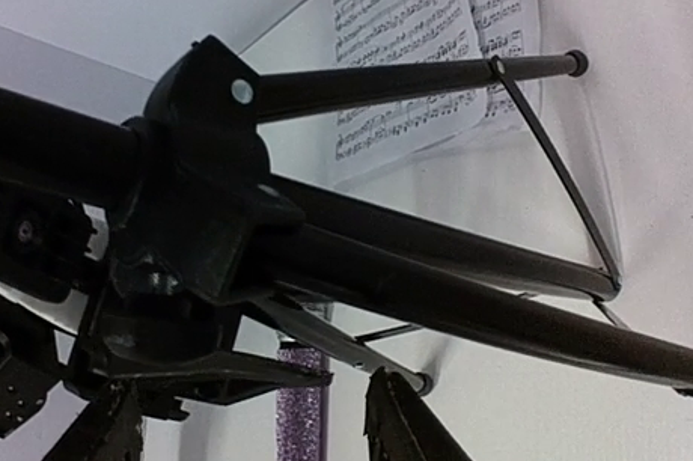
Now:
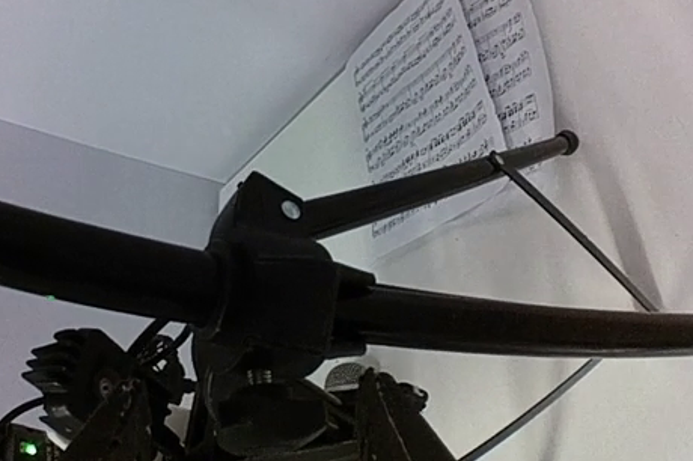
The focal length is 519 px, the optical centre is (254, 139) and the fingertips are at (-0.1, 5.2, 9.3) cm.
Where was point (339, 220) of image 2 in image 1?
[297, 105]
